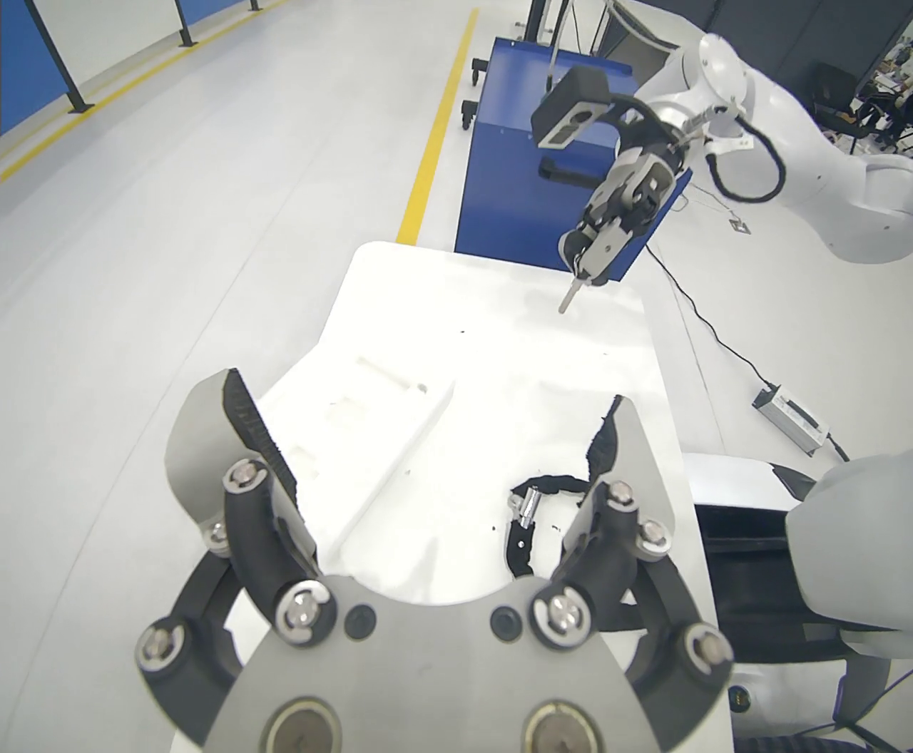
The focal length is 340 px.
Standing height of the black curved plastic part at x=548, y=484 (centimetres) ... 1.5
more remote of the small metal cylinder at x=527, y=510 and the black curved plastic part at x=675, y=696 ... small metal cylinder
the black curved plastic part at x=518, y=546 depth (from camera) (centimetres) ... 41.1
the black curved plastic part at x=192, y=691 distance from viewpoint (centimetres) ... 5.7
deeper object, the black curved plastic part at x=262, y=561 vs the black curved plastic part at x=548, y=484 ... black curved plastic part at x=548, y=484
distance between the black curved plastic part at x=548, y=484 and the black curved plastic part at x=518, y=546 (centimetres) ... 9.3
